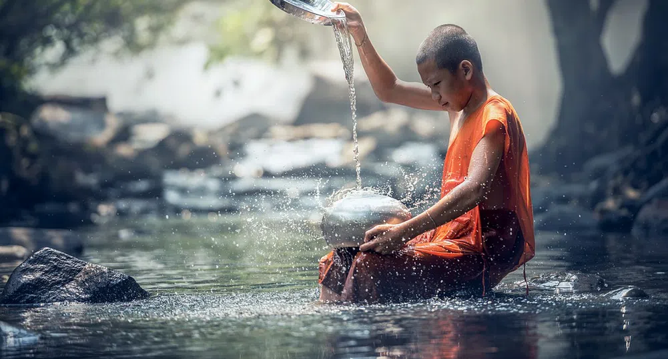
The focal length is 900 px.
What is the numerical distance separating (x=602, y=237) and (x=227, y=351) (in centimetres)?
724

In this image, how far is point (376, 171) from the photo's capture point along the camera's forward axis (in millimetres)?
20281

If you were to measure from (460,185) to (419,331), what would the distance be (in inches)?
34.2

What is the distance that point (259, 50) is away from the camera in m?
27.7

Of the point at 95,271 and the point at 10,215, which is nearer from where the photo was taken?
the point at 95,271

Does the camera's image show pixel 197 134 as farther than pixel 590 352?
Yes

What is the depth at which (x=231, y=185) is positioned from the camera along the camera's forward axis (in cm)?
1978

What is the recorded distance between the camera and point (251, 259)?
8617mm

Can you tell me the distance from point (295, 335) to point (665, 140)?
399 inches

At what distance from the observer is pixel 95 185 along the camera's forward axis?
63.7 ft

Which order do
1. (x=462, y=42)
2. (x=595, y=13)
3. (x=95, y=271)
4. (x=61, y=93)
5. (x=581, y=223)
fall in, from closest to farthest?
(x=462, y=42) < (x=95, y=271) < (x=581, y=223) < (x=595, y=13) < (x=61, y=93)

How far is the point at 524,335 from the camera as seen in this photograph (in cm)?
402

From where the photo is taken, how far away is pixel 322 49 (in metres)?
27.5

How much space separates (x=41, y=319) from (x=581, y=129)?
17517 mm

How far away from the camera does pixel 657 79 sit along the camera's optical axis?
17.6 m

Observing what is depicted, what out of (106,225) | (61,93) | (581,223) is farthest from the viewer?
(61,93)

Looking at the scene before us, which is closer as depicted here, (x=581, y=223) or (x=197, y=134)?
(x=581, y=223)

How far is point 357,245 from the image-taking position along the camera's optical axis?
4828mm

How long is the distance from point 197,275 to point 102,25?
50.4 feet

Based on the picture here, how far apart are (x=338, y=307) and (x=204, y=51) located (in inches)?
914

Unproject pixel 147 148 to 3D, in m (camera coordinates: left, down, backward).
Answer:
(4.63, -0.77, -22.28)

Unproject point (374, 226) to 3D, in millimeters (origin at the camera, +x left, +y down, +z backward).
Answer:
(-214, 248, -4734)

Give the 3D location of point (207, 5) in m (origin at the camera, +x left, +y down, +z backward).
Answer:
(3.93, -5.43, -27.98)
